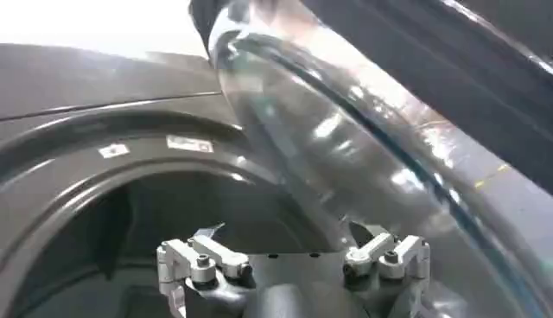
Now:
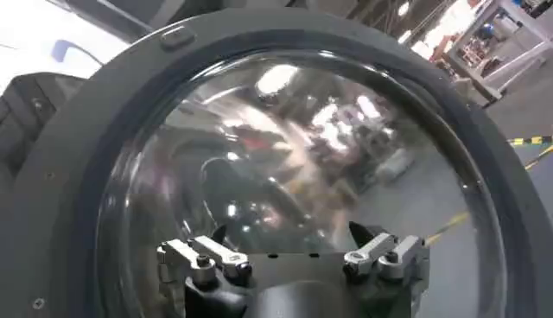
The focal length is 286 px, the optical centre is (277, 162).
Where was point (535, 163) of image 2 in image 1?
out of view
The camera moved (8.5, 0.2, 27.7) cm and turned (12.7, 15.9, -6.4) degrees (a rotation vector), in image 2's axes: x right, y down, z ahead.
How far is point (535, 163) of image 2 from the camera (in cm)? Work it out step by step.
Same point in image 1: out of view, so can't triangulate
Estimated depth ≈ 115.6 cm
